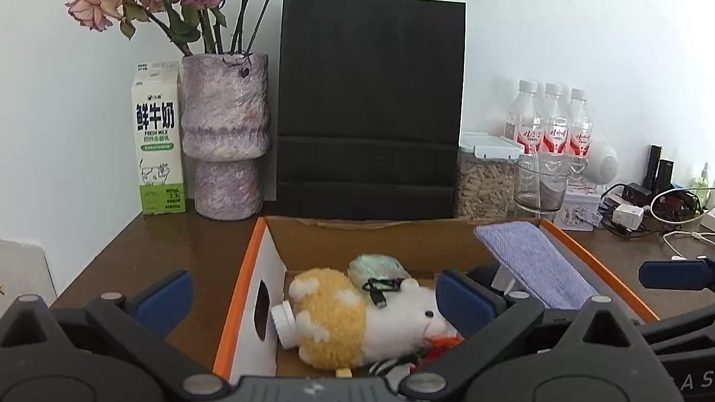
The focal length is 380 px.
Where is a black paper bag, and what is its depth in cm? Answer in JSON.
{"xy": [370, 103], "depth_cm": 50.9}
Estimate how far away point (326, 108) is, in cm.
51.4
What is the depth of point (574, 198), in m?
0.516
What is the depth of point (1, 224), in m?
0.706
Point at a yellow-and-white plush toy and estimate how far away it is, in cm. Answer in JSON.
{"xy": [349, 317], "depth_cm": 26.3}
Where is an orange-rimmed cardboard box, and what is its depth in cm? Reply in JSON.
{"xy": [242, 286], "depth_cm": 26.9}
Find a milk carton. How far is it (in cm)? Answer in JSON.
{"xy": [158, 144], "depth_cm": 54.3}
